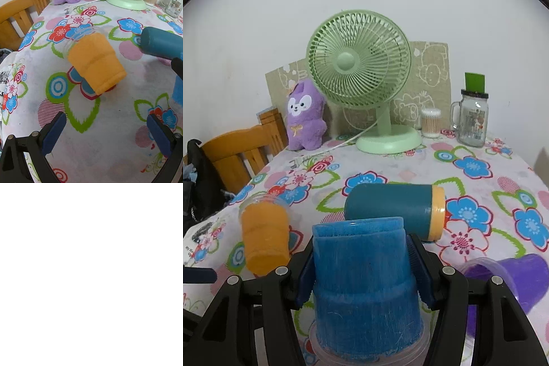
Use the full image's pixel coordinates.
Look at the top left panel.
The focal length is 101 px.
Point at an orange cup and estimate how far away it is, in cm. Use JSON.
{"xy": [96, 66], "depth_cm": 12.2}
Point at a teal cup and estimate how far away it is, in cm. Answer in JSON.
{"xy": [162, 45], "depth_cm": 16.5}
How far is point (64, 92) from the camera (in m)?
0.161
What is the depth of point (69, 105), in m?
0.153
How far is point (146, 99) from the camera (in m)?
0.166
